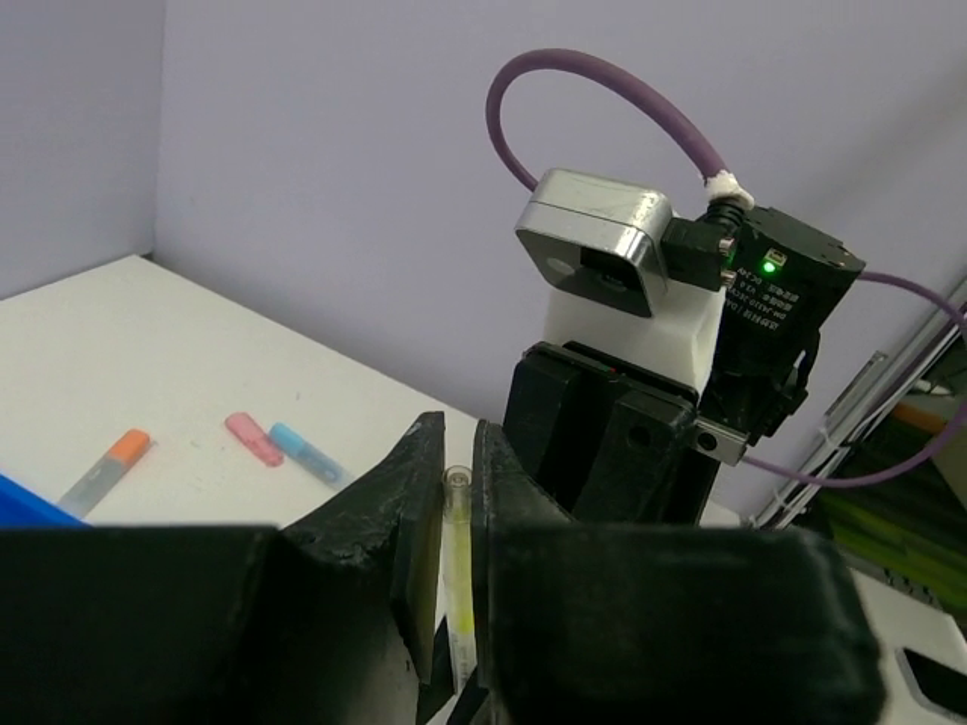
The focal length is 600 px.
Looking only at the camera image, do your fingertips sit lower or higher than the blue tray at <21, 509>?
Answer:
higher
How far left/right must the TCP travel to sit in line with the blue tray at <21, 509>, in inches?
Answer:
left 13.1
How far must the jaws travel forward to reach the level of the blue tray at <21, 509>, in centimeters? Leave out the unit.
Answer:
10.7
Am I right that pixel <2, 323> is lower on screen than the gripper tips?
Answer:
no
